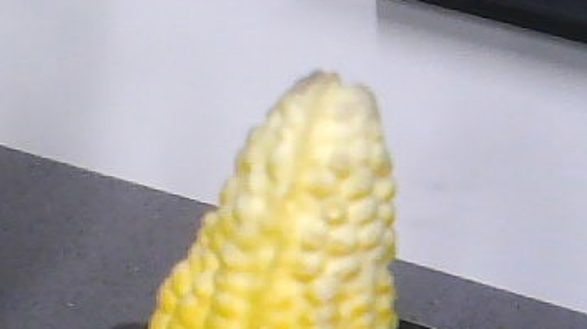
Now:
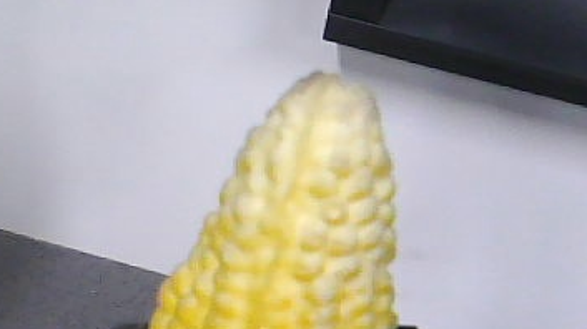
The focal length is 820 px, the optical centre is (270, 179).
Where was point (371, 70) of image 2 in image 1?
[404, 18]
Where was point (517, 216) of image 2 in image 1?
[529, 149]
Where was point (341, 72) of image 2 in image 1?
[378, 20]
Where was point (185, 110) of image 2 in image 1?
[241, 55]
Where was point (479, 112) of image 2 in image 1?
[497, 55]
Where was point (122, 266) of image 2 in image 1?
[179, 197]
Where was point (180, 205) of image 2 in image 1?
[233, 141]
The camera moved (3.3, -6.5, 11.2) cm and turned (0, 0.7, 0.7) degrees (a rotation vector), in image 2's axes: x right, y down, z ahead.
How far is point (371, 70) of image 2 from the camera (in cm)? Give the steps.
Same point in image 1: (404, 18)
Lens distortion: small
Without the rotation = (404, 18) rotated by (0, -0.7, -0.7) degrees = (392, 17)
Disparity in y = 17 - 70 = -53 px
Pixels from centre = 17 - 179 = -162 px
Depth = (focal length · move down - pixels from centre · move ahead) / disparity = (820 · (-6.5) - (-162) · 11.2) / (-53) = (-5330 - (-1814.4)) / (-53) = -3515.6 / (-53) = 66.3 cm
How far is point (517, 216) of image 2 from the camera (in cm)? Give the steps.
Same point in image 1: (529, 149)
Lens distortion: small
Without the rotation = (529, 149) rotated by (0, -0.7, -0.7) degrees = (518, 146)
Disparity in y = 146 - 216 = -70 px
Pixels from centre = 146 - 179 = -33 px
Depth = (focal length · move down - pixels from centre · move ahead) / disparity = (820 · (-6.5) - (-33) · 11.2) / (-70) = (-5330 - (-369.6)) / (-70) = -4960.4 / (-70) = 70.9 cm
